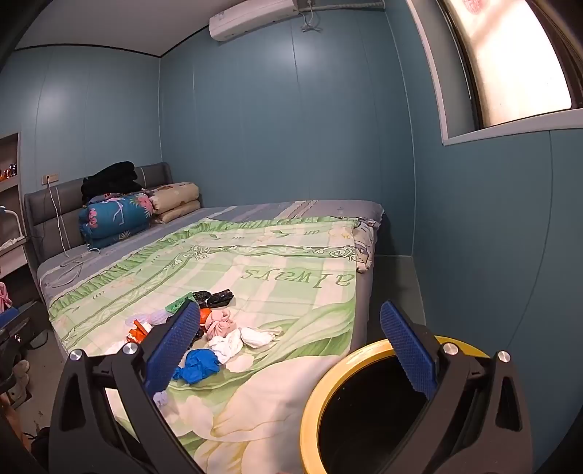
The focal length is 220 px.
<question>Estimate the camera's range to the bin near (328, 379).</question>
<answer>233 mm.</answer>
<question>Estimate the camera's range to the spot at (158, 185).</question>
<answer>2248 mm.</answer>
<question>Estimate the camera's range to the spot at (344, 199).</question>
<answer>1716 mm.</answer>
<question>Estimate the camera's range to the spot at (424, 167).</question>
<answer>1138 mm.</answer>
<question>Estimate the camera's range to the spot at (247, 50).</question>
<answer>1577 mm.</answer>
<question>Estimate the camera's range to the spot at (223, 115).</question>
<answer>1903 mm.</answer>
